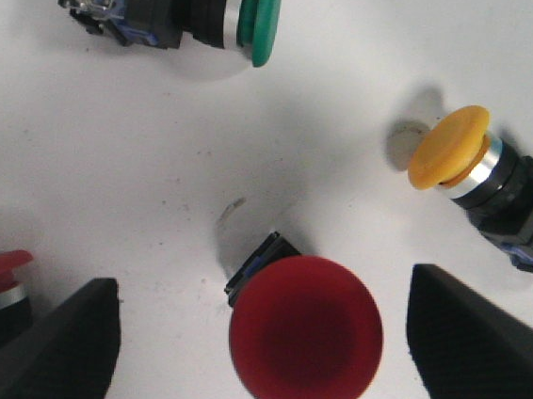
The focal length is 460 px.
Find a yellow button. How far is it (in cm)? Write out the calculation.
Location: (451, 147)
Opposite edges: (413, 185), (487, 110)
Apparent size = √((487 − 413)² + (185 − 110)²) = 105 px
True size ≈ 3.8 cm
Depth = focal length × true size / apparent size = 460 × 3.8 / 105 = 16.6 cm
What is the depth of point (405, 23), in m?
0.204
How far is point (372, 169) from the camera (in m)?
0.197
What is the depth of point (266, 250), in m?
0.176
